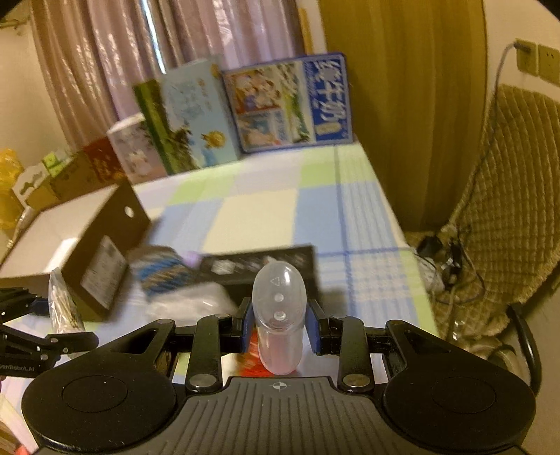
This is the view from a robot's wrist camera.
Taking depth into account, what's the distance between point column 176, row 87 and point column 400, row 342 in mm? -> 623
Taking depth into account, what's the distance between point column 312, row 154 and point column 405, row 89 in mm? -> 343
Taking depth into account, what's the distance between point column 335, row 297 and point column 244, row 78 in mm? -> 508
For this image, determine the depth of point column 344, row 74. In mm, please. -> 475
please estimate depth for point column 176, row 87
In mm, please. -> 483
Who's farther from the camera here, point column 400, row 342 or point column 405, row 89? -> point column 405, row 89
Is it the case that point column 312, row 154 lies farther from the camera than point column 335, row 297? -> yes
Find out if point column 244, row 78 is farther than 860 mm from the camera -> no
